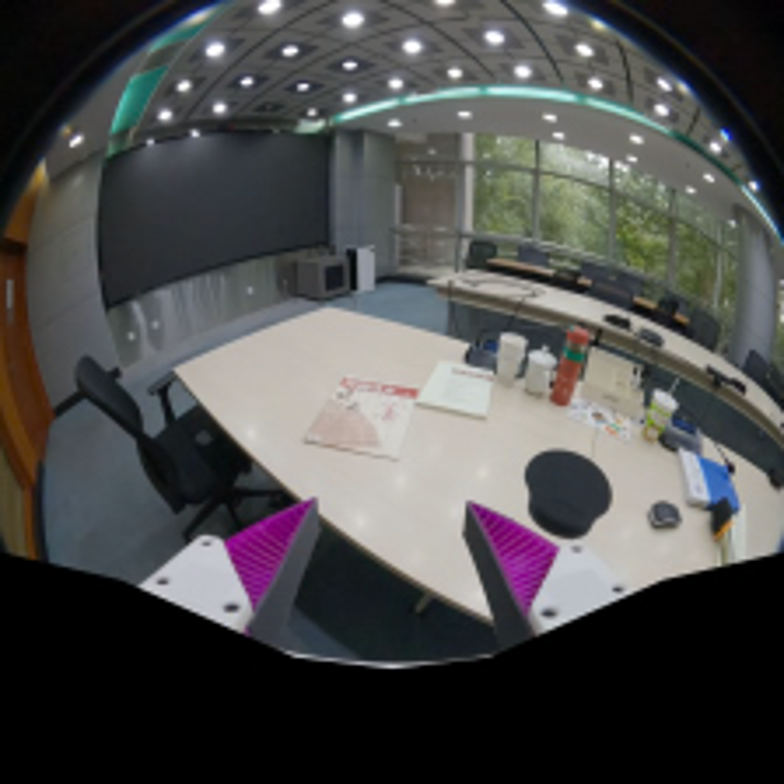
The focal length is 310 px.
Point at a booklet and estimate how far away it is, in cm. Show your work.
Position in the image: (369, 418)
Endpoints: (322, 407), (408, 425)
Apparent span = sqrt((408 - 322)^2 + (425 - 407)^2) = 88 px
Actual span ≈ 21.8 cm
Distance = focal length * actual span / apparent span = 310 * 21.8 / 88 = 76.8 cm
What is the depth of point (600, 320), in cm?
159.9
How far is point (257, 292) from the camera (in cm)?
399.8
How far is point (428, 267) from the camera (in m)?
5.488
